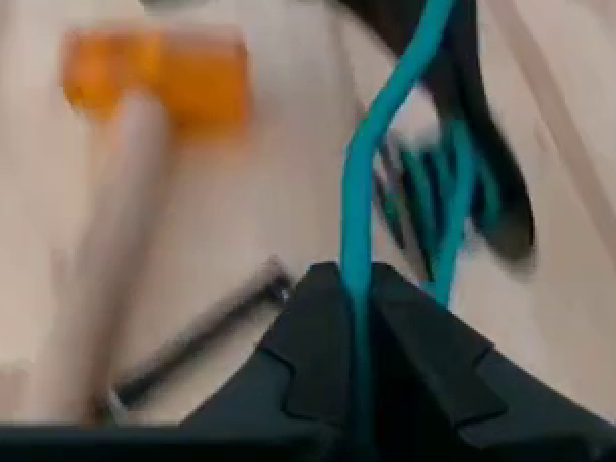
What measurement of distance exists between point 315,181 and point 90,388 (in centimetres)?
14.9

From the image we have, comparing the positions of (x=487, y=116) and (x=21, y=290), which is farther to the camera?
(x=21, y=290)

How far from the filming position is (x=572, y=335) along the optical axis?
29.5 cm

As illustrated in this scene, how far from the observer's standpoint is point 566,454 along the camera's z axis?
44 millimetres

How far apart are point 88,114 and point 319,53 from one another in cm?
14.3

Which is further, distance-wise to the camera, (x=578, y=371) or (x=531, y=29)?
(x=531, y=29)

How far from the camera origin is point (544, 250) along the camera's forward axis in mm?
316

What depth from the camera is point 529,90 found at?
363 millimetres

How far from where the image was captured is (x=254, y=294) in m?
0.31

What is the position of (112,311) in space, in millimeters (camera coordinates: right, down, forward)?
(-91, 37, 302)

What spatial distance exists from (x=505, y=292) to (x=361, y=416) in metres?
0.23

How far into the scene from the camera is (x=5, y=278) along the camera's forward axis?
33.4 centimetres

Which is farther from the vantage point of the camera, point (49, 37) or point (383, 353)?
point (49, 37)

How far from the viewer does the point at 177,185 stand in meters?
0.35

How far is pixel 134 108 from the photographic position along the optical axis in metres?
0.34

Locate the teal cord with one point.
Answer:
[353, 284]

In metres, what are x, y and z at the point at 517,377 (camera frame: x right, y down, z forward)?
(0.022, 0.015, 0.069)

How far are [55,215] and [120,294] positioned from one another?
75 mm
